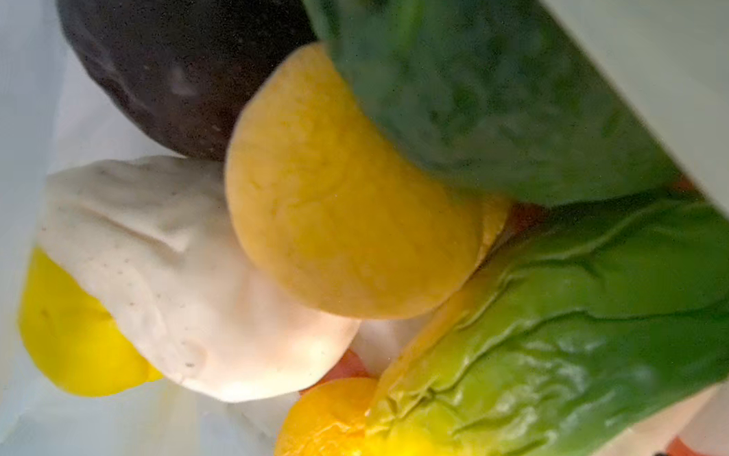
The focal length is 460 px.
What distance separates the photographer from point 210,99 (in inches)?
4.58

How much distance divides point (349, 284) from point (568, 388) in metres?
0.05

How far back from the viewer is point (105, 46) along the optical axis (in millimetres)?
120

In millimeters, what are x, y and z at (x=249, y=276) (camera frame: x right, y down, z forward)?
(-28, 12, 128)

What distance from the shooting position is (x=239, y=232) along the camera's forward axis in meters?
0.11

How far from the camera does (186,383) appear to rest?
14.1cm

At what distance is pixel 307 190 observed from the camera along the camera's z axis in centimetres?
9.7

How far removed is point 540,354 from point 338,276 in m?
0.04

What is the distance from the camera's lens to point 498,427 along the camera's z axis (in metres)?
0.10

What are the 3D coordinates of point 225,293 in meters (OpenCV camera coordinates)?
(-0.033, 0.015, 0.128)

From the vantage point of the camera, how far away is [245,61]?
112 mm

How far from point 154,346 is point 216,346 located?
0.02 m

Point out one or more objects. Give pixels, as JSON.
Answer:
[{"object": "orange-yellow lemon", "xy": [343, 193]}, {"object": "brighter lemon", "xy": [73, 336]}]

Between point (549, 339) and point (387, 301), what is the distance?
0.04 m

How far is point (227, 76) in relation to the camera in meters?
0.11
